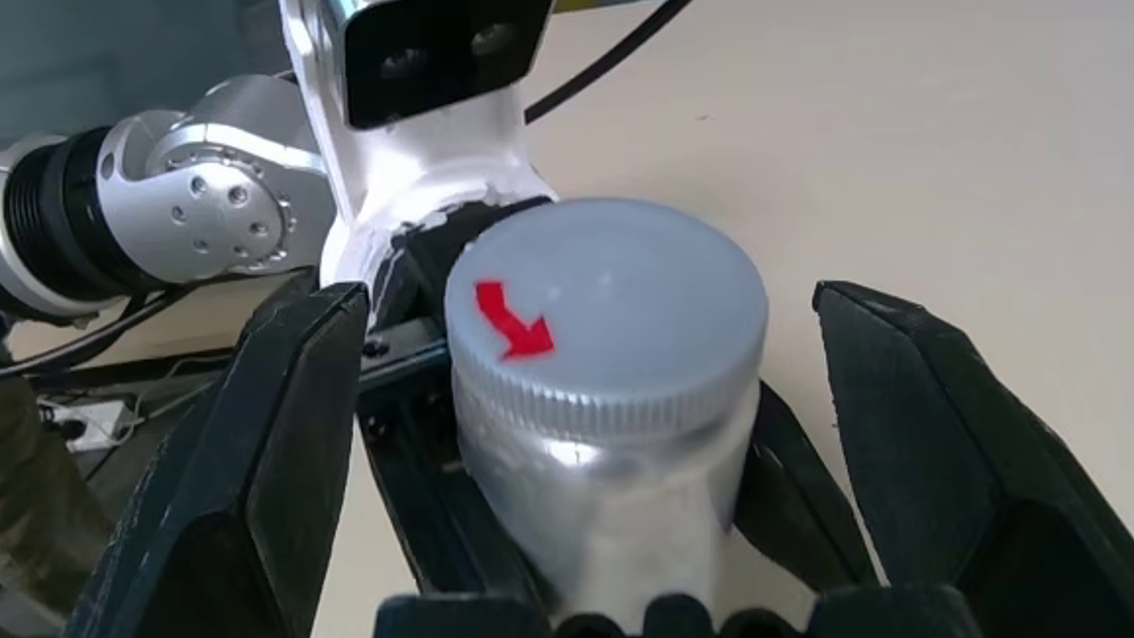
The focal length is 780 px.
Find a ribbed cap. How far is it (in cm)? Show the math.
Location: (609, 319)
Opposite edges: (448, 328), (766, 312)
Apparent size = sqrt((766 - 448)^2 + (328 - 312)^2) = 318 px
Actual size: about 4.8 cm
Depth = focal length * actual size / apparent size = 780 * 4.8 / 318 = 11.8 cm
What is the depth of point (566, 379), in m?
0.109
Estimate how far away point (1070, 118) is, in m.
0.443
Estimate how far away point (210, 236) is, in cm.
24.4
